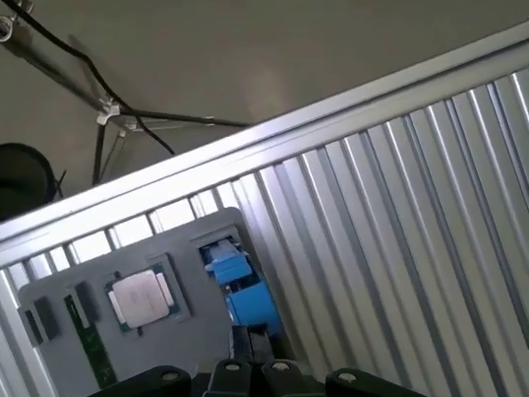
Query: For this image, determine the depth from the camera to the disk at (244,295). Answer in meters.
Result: 0.186 m
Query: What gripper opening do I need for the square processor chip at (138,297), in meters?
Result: 0.050 m
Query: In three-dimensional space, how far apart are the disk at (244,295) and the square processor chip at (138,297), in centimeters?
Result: 15.9 cm
